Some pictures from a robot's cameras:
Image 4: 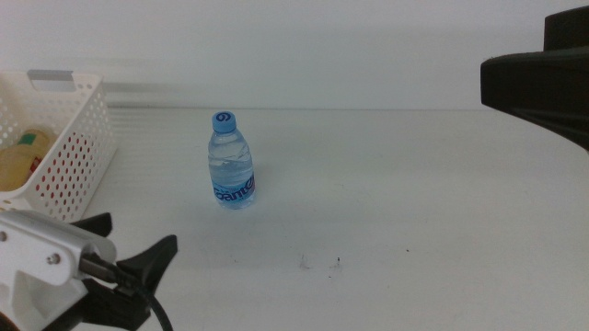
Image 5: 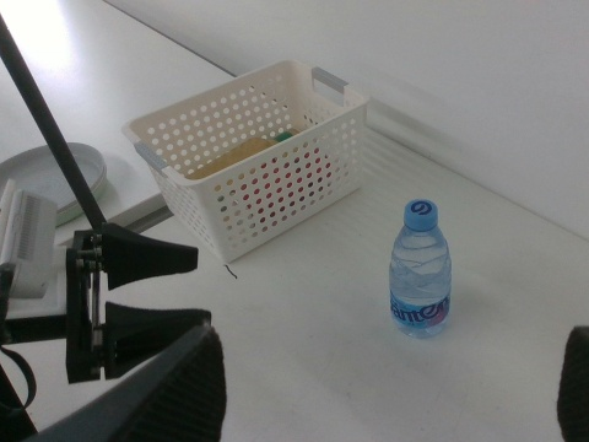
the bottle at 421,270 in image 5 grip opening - 6.0cm
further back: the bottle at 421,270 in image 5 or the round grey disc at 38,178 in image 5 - the round grey disc
